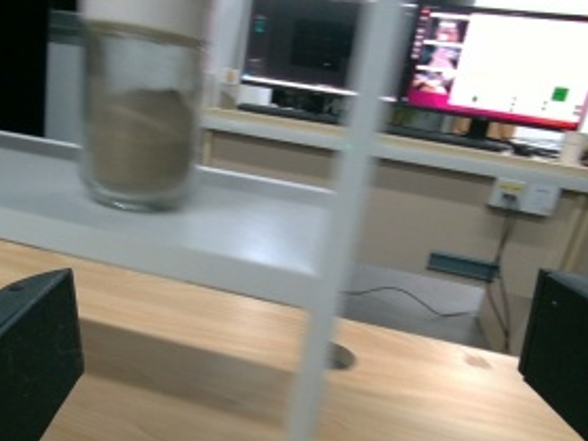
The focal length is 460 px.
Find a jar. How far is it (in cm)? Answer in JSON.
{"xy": [142, 108], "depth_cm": 21.0}
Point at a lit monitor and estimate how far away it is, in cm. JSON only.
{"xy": [502, 64], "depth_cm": 148.7}
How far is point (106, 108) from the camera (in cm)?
21.0
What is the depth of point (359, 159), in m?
0.139
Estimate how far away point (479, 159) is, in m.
1.281
